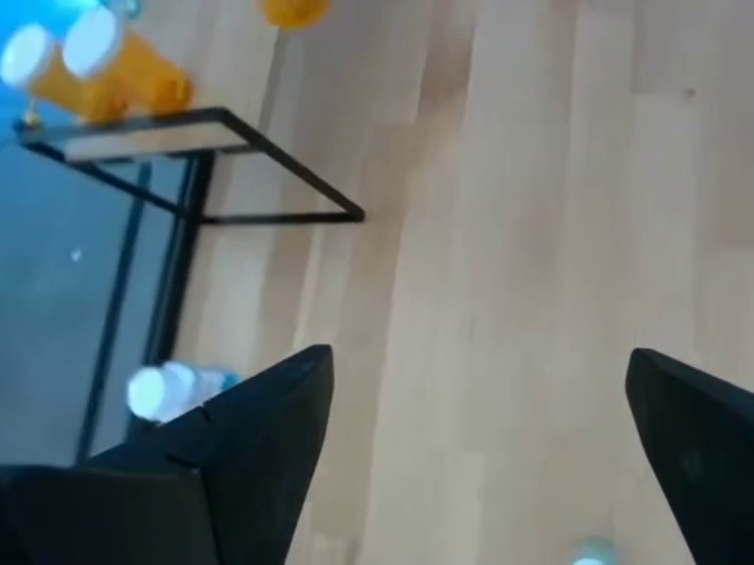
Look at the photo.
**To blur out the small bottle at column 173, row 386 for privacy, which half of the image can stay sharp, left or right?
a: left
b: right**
b: right

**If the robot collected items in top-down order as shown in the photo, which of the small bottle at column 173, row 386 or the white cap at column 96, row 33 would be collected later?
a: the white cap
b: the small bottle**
b: the small bottle

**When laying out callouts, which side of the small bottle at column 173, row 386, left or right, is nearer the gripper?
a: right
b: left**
a: right

